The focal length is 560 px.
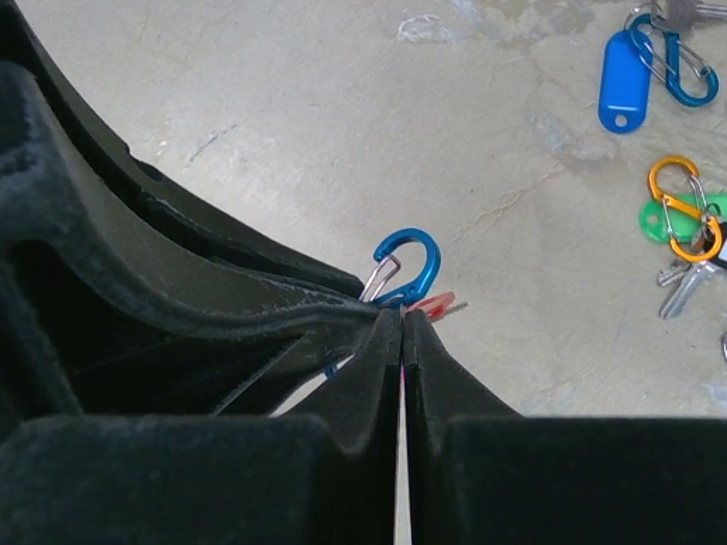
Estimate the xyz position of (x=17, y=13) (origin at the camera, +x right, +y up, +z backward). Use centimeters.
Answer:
(-4.1, 3.1, -6.7)

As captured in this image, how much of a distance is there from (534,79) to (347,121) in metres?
0.092

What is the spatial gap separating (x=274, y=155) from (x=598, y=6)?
0.562ft

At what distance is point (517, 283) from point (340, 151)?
107mm

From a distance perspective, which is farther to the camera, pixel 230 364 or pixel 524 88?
pixel 524 88

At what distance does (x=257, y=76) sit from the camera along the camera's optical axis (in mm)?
275

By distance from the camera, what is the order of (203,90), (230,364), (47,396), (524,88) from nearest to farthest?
(47,396)
(230,364)
(524,88)
(203,90)

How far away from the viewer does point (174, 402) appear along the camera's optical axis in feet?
0.378

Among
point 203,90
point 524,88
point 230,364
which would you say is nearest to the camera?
point 230,364

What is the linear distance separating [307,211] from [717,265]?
0.195m

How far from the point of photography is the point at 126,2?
0.283 meters

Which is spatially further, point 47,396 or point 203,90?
point 203,90

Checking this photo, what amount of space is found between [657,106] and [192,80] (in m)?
0.227

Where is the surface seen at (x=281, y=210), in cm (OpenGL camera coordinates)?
(-4.0, 3.1, -27.7)

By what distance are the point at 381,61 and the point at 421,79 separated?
22 millimetres

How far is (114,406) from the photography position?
104 millimetres

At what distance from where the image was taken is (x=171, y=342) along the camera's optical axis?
0.325ft

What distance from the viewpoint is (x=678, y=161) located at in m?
0.244

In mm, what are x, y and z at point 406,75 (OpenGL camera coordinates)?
(21, 95, -265)

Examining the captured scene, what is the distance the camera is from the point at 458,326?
0.267m

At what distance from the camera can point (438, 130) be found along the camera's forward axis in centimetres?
26.4

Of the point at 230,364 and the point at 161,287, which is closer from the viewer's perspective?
the point at 161,287

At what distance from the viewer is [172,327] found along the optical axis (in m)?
0.078
